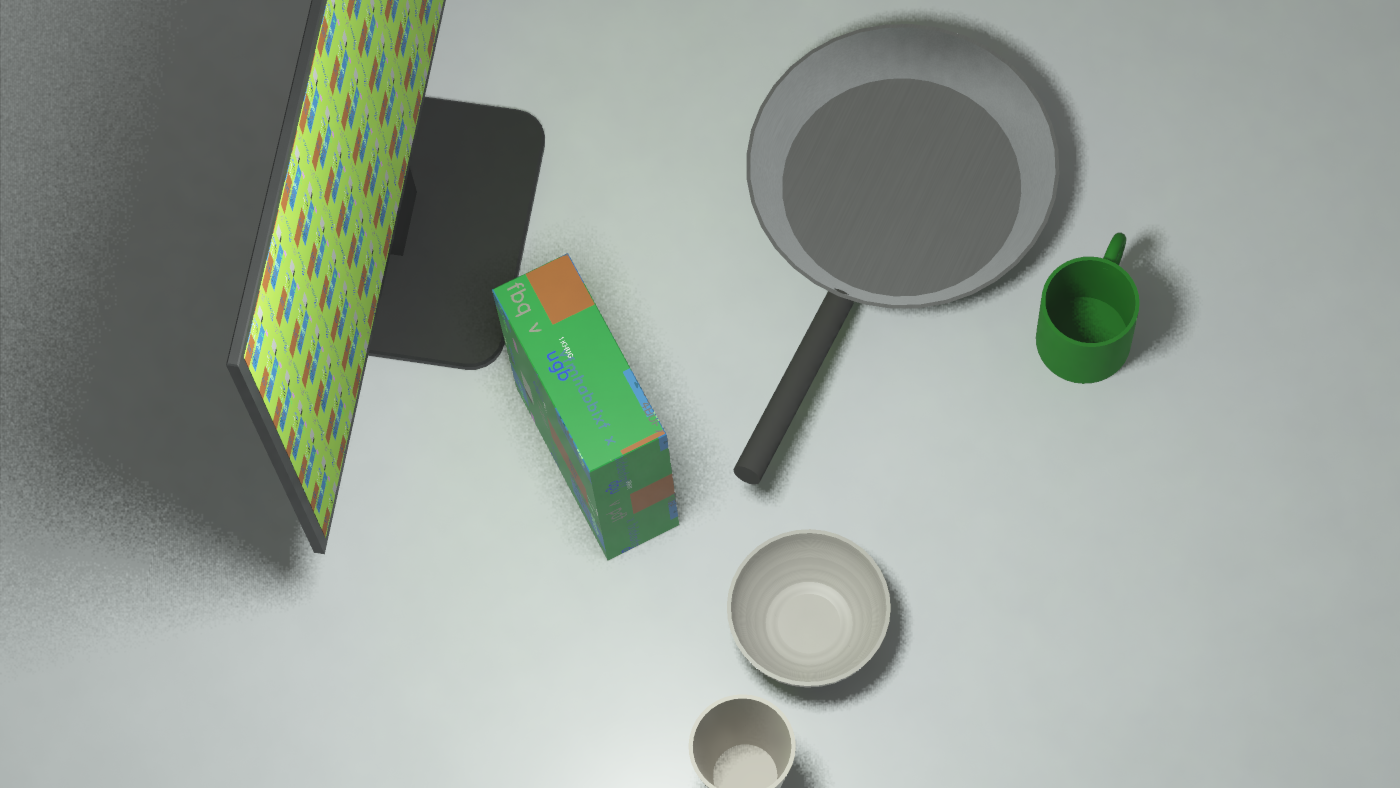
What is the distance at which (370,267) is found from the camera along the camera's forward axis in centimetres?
244.1

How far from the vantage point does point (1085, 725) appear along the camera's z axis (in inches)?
97.21

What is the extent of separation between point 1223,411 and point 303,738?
73.2 cm

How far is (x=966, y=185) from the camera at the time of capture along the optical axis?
2621 mm

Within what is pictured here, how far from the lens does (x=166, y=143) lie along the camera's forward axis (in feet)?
8.744

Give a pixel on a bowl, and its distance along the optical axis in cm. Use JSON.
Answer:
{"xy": [808, 608], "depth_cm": 250.5}

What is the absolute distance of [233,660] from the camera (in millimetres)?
2512

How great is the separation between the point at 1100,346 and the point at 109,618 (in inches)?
30.19

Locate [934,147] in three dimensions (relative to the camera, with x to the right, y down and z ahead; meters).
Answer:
(0.183, -0.193, 2.634)

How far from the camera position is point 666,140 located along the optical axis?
2.649 metres

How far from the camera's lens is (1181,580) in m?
2.505

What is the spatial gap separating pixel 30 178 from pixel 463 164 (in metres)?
0.344

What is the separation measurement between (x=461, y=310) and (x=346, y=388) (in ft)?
0.651

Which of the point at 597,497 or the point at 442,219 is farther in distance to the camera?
the point at 442,219

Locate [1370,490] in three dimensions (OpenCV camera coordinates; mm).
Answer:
(502, 72, 2525)

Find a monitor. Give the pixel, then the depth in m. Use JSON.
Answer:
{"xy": [373, 237], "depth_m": 2.436}

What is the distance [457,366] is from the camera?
2.581 meters

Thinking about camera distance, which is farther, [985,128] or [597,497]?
[985,128]

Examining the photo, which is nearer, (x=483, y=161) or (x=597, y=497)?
(x=597, y=497)
